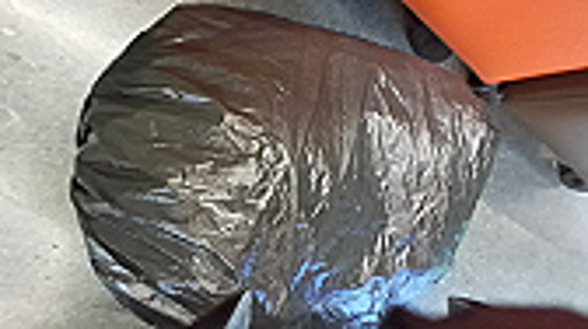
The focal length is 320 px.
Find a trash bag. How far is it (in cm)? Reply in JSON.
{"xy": [285, 159], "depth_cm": 20.2}
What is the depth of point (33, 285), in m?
0.300
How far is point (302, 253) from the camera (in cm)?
20.9
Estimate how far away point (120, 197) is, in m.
0.182
